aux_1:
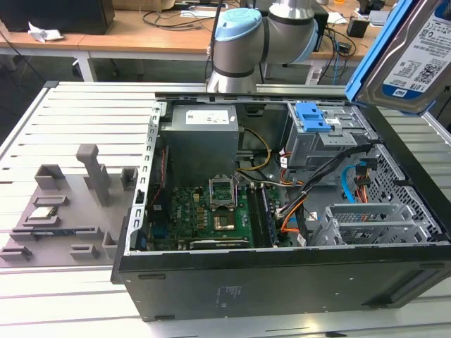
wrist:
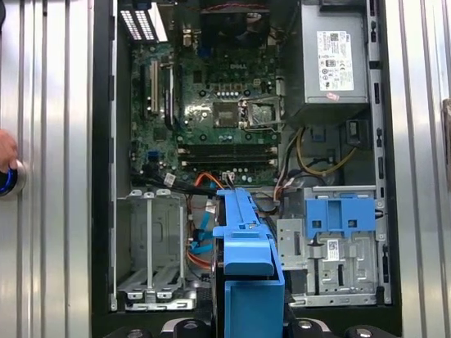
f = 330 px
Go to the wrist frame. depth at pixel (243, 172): 20.8 in
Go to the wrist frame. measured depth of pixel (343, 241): 15.2 in
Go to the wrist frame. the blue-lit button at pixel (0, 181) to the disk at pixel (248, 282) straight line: 21.1 in
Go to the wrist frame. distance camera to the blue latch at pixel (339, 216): 15.1 in
